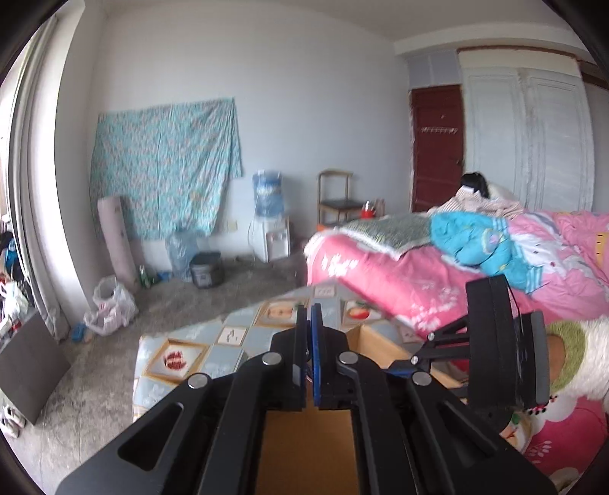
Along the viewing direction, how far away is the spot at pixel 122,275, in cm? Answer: 145.6 cm
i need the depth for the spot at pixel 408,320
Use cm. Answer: 56.3 cm
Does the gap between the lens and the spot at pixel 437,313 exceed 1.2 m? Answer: no
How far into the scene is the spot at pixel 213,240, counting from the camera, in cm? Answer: 202.5 cm
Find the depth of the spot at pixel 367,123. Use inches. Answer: 94.0 in
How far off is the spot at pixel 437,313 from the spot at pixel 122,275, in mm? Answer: 2028 mm
